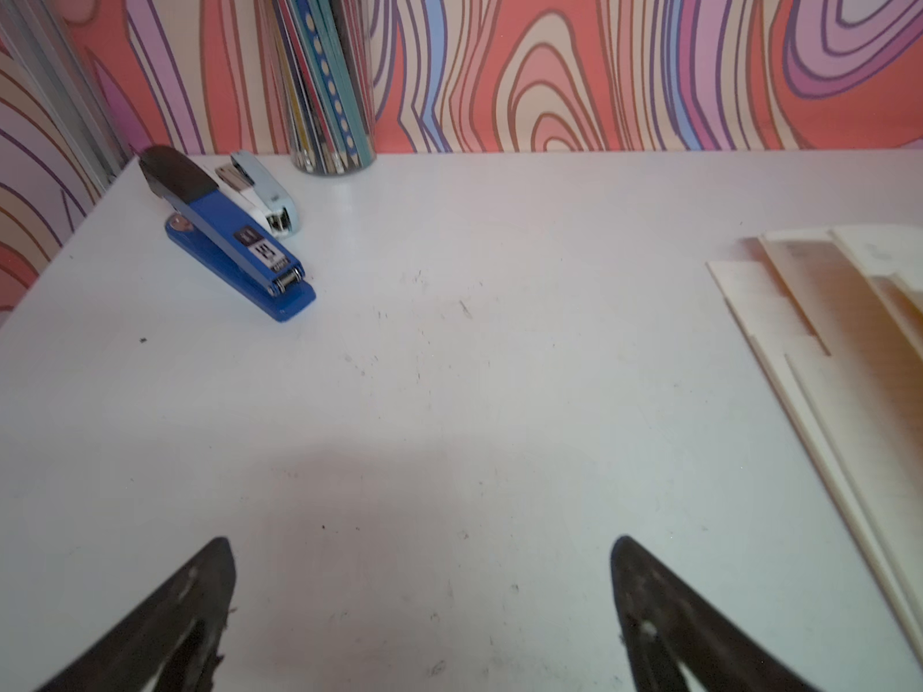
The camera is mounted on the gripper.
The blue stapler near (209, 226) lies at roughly 24.7 cm from the camera.
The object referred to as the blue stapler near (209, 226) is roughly 14.8 cm long.
